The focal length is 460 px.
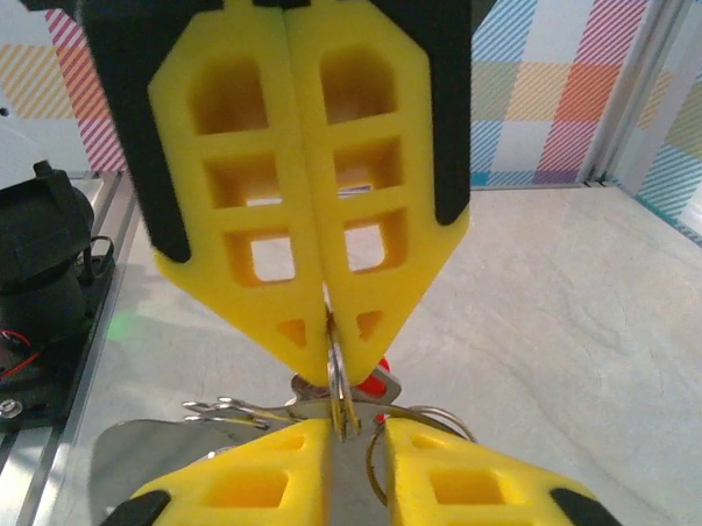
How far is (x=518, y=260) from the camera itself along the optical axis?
1.768 feet

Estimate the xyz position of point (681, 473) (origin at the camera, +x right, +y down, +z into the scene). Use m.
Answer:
(0.243, 0.155, 0.330)

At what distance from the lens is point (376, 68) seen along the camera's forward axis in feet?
0.219

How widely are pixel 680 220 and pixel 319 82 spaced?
77.2 cm

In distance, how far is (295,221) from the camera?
7.1 centimetres

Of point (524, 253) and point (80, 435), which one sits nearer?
point (80, 435)

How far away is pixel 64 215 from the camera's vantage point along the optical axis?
0.324m

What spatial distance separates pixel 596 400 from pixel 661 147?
0.503 meters

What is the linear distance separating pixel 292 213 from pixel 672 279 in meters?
0.602

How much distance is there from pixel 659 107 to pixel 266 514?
2.752 ft

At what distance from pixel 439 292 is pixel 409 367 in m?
0.111

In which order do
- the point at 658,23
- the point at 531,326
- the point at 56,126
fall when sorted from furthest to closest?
the point at 658,23, the point at 56,126, the point at 531,326

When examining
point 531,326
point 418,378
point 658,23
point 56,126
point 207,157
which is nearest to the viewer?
point 207,157

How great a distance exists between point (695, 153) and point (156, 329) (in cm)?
73.1

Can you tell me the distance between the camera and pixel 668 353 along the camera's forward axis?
0.431 meters

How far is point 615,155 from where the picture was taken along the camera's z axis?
77.1cm

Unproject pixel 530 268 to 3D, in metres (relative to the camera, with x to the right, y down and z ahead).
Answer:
(0.207, 0.006, 0.527)

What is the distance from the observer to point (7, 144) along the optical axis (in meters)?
0.291

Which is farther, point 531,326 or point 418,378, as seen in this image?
point 531,326

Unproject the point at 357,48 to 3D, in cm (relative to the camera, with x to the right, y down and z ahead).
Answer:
(0.1, -3.0, 6.4)

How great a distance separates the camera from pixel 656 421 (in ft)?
1.199

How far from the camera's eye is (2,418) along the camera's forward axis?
1.041 ft

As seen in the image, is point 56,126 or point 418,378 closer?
point 418,378
